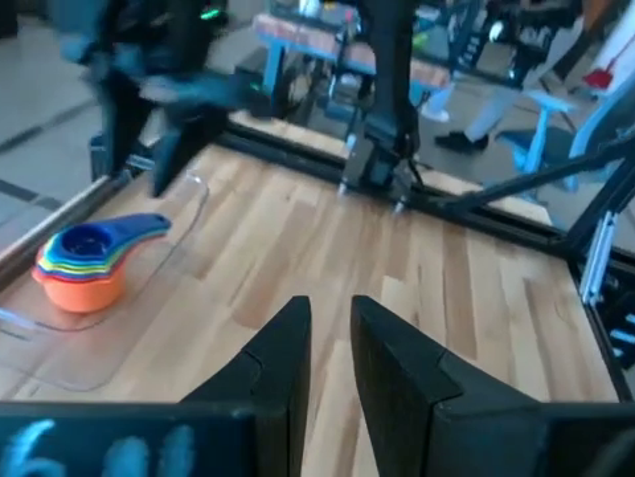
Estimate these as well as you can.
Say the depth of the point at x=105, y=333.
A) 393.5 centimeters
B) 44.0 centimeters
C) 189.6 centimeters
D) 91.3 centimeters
B)
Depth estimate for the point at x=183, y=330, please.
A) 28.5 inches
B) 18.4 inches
B)
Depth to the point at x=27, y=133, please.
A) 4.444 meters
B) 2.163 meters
B)
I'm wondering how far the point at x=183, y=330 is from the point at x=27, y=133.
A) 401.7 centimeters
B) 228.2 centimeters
B)
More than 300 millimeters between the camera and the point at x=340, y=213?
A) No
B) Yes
B)
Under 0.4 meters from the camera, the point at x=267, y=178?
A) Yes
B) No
B)
